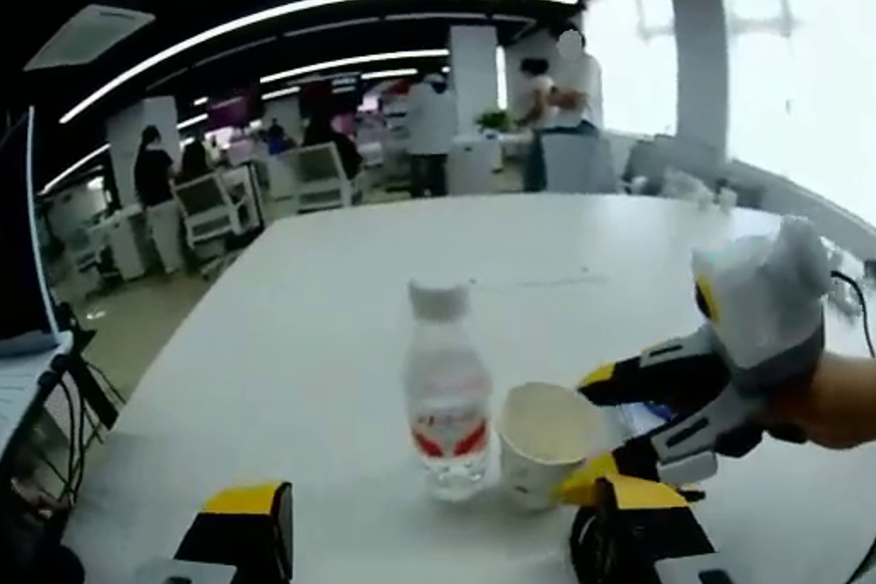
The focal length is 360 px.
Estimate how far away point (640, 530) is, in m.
0.064
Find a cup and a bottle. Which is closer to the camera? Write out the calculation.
Cup: pixel (551, 429), depth: about 25.0 cm
Bottle: pixel (449, 386), depth: about 19.5 cm
Compare the depths: 19.5 < 25.0
Closer: bottle
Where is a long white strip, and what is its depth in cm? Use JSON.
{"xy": [440, 52], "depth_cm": 441.6}
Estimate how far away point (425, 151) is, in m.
2.518
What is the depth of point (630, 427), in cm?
28.3
